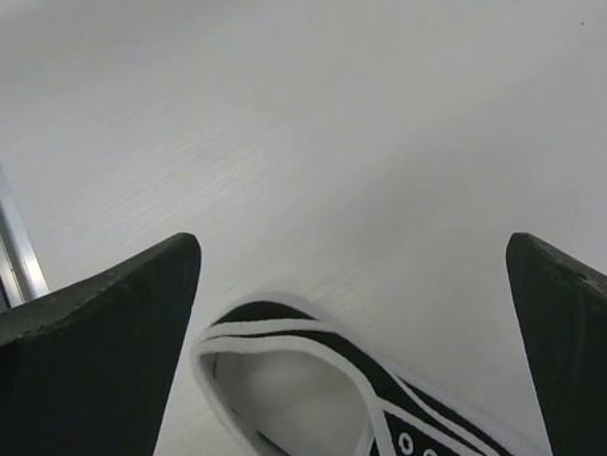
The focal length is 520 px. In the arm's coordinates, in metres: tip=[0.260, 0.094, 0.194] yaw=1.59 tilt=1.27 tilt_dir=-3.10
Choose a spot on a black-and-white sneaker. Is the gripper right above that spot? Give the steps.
Black-and-white sneaker: pixel (328, 418)
Spot straight below the gripper: (372, 325)
Offset right in the image ≈ -0.026 m
Offset up in the image ≈ -0.052 m
Image right, in the arm's axes = (cos(yaw), sin(yaw)) = (cos(1.59), sin(1.59)) = (-0.019, 1.000)
Image up, in the arm's axes = (-sin(yaw), cos(yaw)) = (-1.000, -0.019)
Move = offset right * image right + offset up * image up = -0.026 * (-0.019, 1.000) + (-0.052) * (-1.000, -0.019) = (0.052, -0.025) m
Goal = tip + move = (0.260, 0.094) + (0.052, -0.025) = (0.312, 0.069) m
Distance to move = sqrt(0.052^2 + (-0.025)^2) = 0.058 m
Lined up (within 0.02 m)? 0.058 >= 0.02, so no
